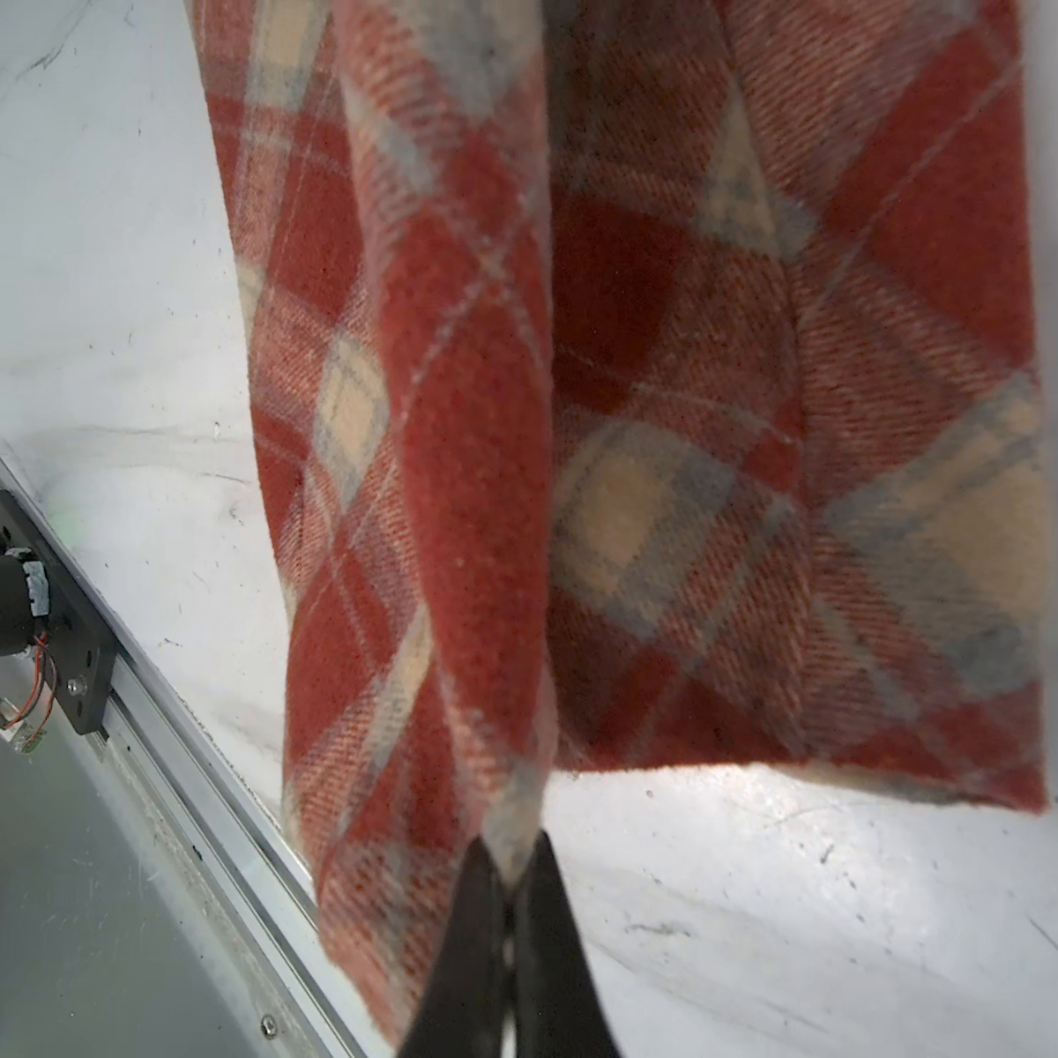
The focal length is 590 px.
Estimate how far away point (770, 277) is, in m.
0.122
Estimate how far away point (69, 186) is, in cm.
37.2
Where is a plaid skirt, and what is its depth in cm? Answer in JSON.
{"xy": [648, 413], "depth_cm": 12.5}
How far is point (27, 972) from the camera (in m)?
0.457
